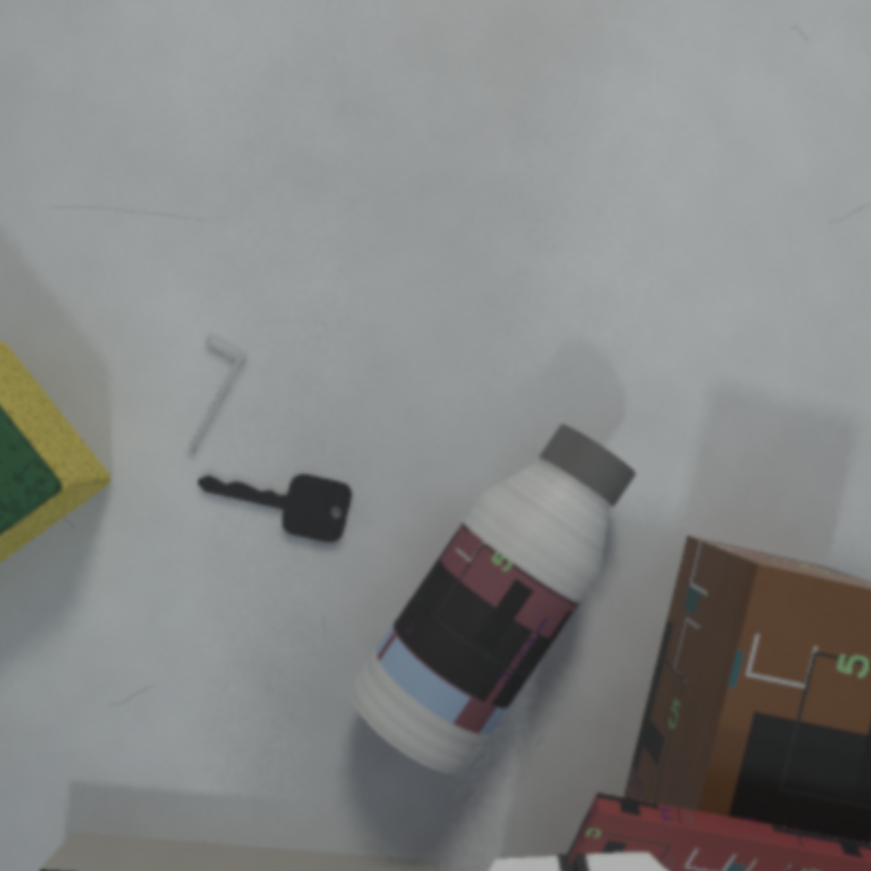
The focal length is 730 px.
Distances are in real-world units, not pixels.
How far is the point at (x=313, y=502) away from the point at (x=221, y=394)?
4.8 centimeters
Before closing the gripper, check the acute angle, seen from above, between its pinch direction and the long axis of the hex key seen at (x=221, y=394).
59°
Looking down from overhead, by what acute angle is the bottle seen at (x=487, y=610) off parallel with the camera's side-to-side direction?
56°
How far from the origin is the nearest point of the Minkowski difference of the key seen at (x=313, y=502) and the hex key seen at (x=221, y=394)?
0.9 centimeters
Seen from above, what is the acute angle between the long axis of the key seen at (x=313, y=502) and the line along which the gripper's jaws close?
16°
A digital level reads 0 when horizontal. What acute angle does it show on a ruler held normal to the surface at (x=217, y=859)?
0°
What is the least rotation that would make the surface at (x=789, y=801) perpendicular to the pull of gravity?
0°
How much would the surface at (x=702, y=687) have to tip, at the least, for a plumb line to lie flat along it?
0°
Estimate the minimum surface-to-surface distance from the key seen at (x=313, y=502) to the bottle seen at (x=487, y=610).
3.4 centimeters
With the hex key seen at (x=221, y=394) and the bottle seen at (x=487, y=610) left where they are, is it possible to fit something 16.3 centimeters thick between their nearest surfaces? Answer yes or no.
No
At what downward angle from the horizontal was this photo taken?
90°
